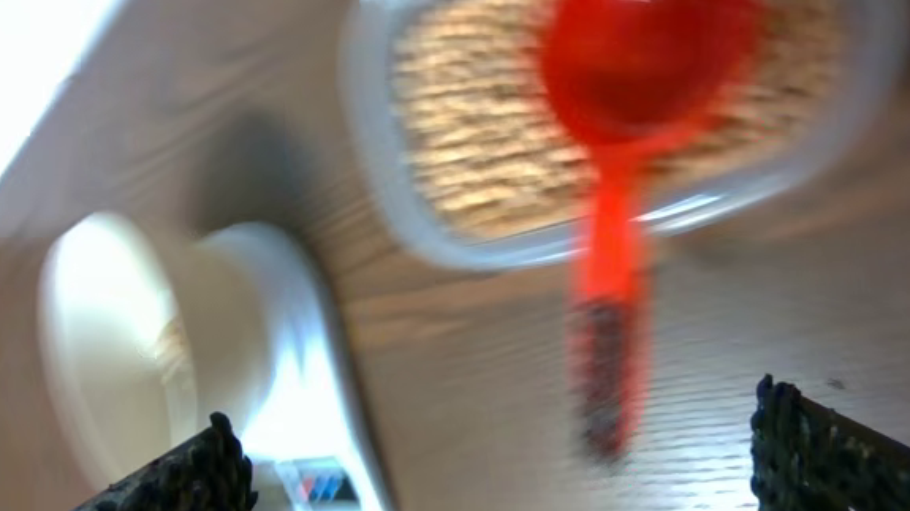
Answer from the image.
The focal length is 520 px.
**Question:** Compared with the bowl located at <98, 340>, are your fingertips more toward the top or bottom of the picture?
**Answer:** bottom

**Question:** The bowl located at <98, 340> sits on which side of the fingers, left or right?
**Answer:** left

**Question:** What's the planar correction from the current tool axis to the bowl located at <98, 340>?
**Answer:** left by 10.4 inches; down by 4.7 inches

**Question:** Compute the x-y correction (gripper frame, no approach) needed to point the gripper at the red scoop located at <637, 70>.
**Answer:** right by 1.9 inches; up by 2.4 inches

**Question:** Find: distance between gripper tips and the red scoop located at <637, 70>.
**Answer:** about 4.9 inches

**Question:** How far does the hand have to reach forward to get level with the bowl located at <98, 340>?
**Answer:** about 8.8 inches

